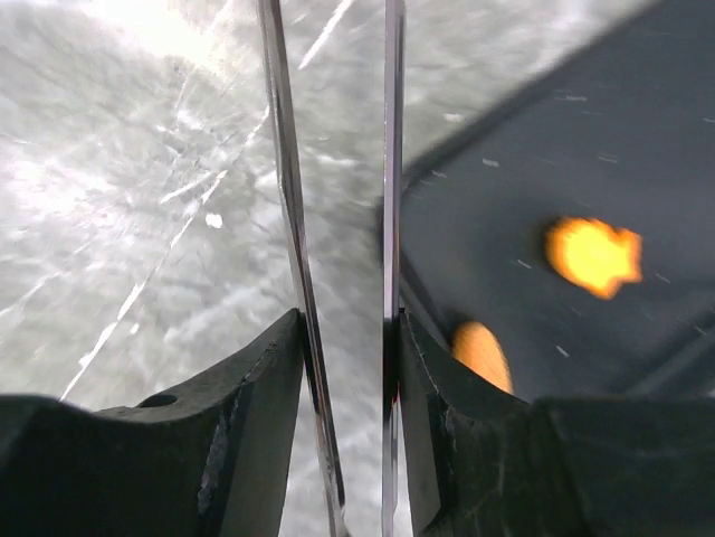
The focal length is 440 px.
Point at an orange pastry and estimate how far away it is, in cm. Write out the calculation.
Position in the image: (597, 256)
Endpoints: (584, 288), (605, 224)
Apparent size = sqrt((605 - 584)^2 + (288 - 224)^2) = 67 px
Actual size ≈ 3.7 cm
Distance = focal length * actual size / apparent size = 440 * 3.7 / 67 = 24.3 cm
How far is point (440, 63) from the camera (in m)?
0.203
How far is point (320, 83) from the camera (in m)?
0.191
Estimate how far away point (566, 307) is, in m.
0.261
